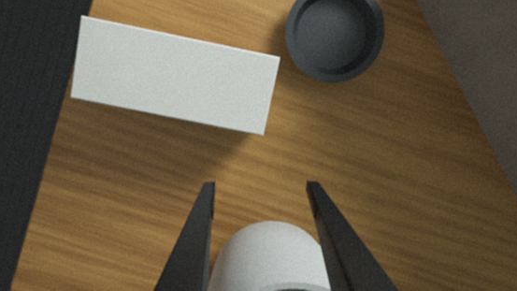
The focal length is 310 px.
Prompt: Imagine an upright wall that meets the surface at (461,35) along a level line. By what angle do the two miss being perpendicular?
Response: 90 degrees.

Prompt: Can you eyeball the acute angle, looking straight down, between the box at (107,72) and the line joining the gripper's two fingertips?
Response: 12 degrees.

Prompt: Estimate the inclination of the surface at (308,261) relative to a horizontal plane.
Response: 88 degrees.

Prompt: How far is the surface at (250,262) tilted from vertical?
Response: 2 degrees.

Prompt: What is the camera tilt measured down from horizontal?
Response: 77 degrees.

